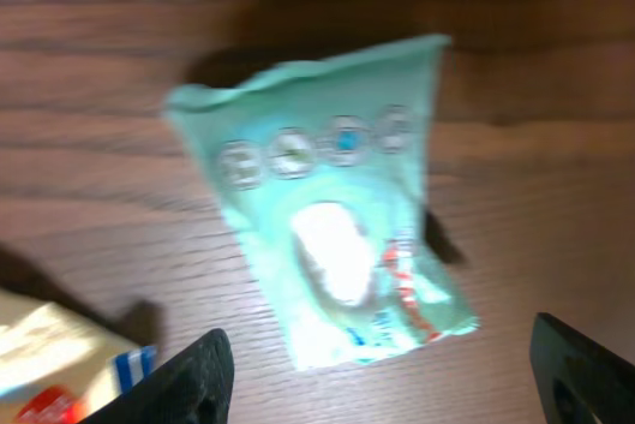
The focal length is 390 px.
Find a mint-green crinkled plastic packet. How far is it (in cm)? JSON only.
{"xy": [306, 138], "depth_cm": 11.3}
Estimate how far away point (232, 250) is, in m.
0.151
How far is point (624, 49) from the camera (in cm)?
14.5
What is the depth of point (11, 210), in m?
0.133
